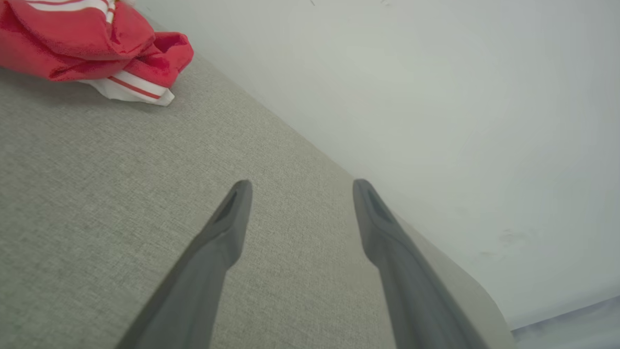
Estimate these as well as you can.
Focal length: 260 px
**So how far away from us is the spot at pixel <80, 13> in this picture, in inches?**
6.8in

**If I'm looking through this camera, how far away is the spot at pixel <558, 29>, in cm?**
45.6cm

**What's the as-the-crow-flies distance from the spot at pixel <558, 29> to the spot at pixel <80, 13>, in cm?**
72.4cm

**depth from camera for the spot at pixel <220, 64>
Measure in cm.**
57.4cm

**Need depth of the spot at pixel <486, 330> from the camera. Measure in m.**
0.475m

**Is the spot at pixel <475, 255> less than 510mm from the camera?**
No

